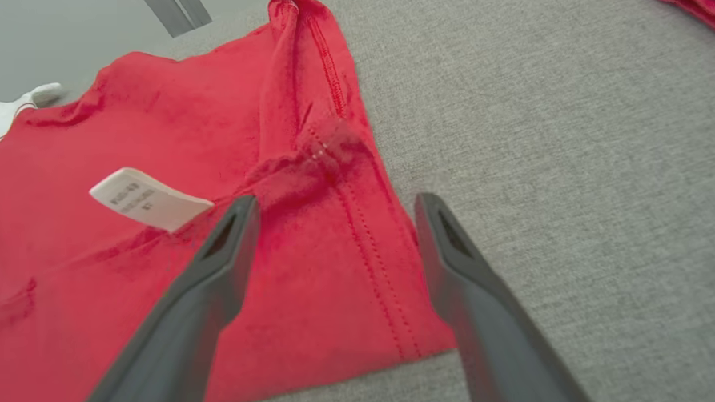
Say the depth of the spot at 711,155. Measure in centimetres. 15.0 cm
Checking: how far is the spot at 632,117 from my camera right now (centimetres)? 16.5 cm
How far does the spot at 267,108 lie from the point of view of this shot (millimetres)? 202 mm
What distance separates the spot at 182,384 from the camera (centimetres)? 6.4 cm
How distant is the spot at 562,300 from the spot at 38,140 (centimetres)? 33.9 cm
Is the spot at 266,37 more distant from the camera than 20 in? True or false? False
